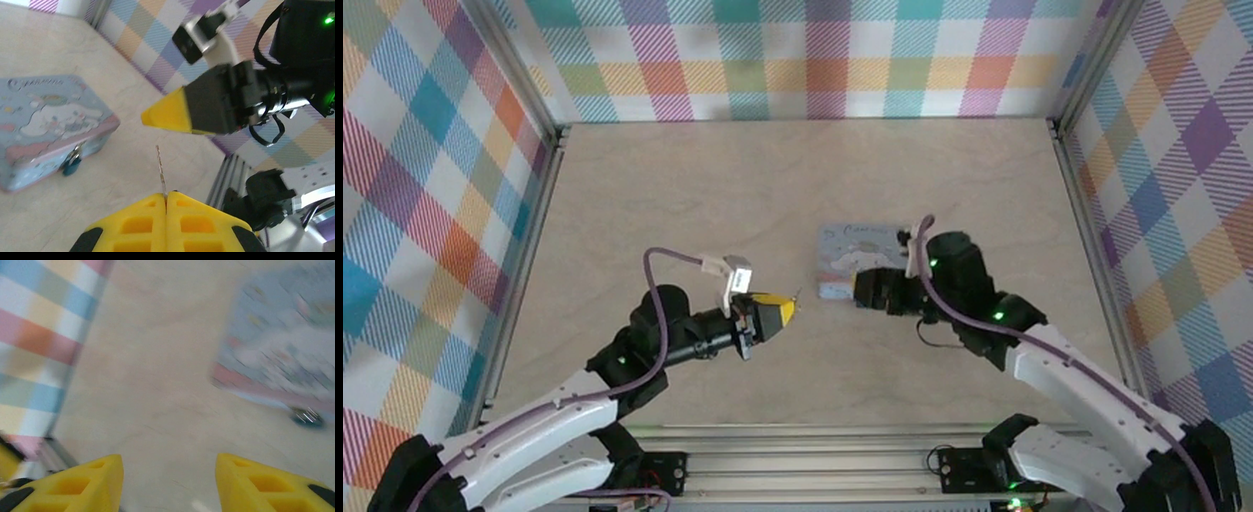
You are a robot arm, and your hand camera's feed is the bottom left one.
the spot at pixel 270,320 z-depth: 7.6in.
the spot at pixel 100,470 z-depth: 2.9in.
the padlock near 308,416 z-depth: 8.4in.
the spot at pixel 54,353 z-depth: 26.9in.
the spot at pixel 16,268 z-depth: 23.0in.
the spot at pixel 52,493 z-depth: 2.5in.
